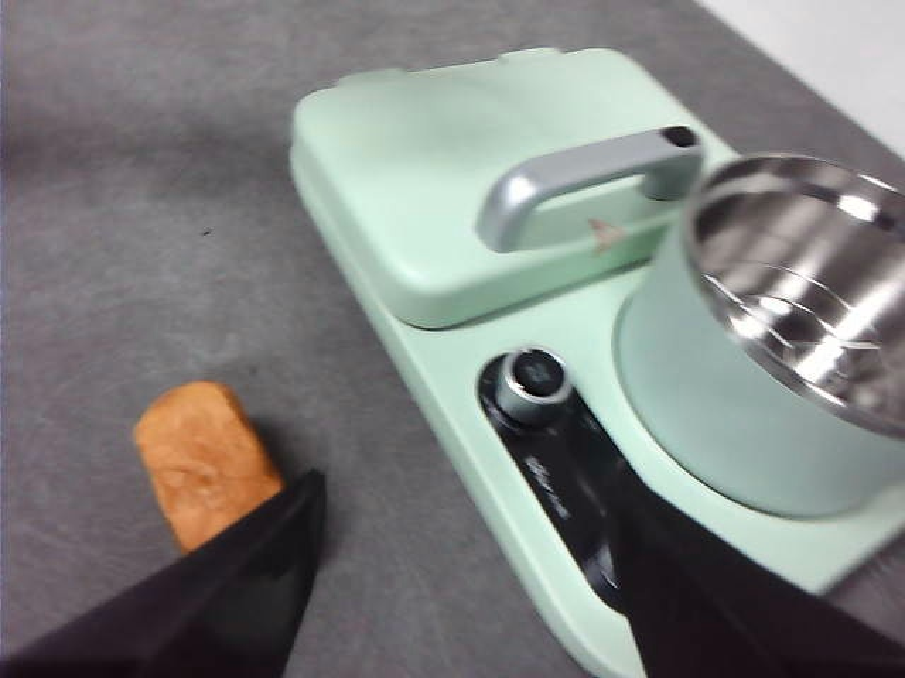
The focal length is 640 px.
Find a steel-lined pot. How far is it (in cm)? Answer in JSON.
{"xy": [755, 367], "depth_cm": 24.7}
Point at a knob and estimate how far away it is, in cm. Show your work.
Position in the image: (532, 382)
Edge pixels: (516, 419), (549, 352)
Size in pixels = sqrt((549 - 516)^2 + (419 - 352)^2) = 75 px
Real size ≈ 3.5 cm
Distance = focal length * real size / size in pixels = 640 * 3.5 / 75 = 29.9 cm
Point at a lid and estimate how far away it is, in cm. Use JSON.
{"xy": [400, 151], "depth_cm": 34.9}
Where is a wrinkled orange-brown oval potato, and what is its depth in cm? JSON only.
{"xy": [212, 472], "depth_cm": 26.9}
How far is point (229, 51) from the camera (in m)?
0.527
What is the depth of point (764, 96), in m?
0.648
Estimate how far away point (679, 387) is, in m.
0.285
